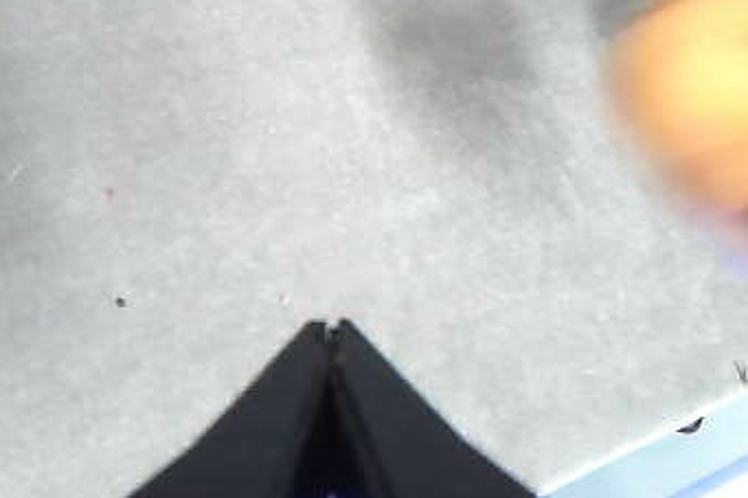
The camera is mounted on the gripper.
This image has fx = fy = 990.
Query: How much do the fingers need to go left or right to get in line with the orange-brown potato in centimetres?
Result: right by 9.3 cm
Query: How far forward along the tool axis does the orange-brown potato sit relative to the gripper's fingertips in centimetres?
Result: 11.0 cm
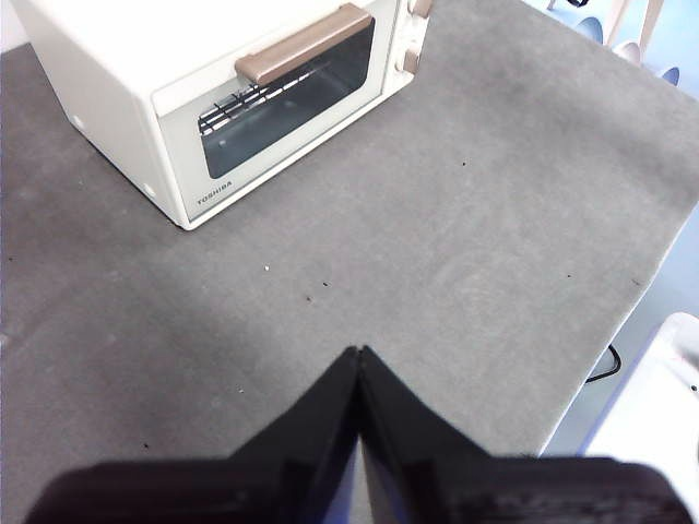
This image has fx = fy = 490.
Query: How much do the fingers need to go left or right to get in line with the cream-white oven in centimetres?
Result: left by 12.2 cm
Query: How far forward along the tool axis does the cream-white oven sit relative to the gripper's fingertips in centimetres?
Result: 30.4 cm
